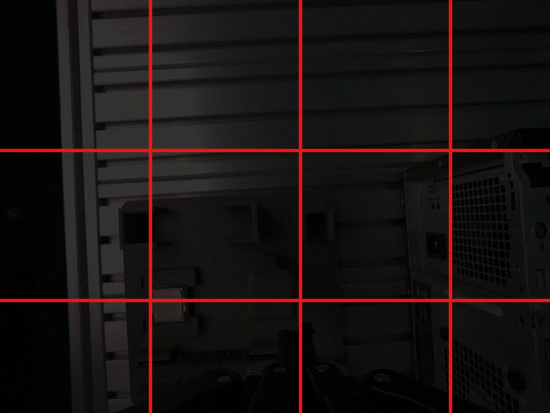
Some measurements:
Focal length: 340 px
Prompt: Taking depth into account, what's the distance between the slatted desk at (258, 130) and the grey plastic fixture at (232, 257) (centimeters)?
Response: about 13.6 centimeters

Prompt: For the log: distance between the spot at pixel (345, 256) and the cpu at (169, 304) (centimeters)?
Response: about 18.5 centimeters

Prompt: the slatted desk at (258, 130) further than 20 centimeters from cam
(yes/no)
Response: yes

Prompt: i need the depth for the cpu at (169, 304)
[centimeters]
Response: about 33.4 centimeters

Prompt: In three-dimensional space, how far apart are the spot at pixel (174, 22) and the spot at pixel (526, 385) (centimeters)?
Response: about 42.7 centimeters

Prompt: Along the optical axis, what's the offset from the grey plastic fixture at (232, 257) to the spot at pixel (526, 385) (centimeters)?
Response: about -15.8 centimeters

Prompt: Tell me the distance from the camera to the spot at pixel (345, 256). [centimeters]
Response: about 35.7 centimeters

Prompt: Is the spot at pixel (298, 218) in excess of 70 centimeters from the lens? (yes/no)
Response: no

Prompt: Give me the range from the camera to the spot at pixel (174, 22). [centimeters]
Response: about 36.3 centimeters

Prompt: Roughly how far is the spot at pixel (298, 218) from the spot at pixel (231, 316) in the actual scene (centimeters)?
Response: about 12.2 centimeters

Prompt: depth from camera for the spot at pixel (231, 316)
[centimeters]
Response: about 34.8 centimeters

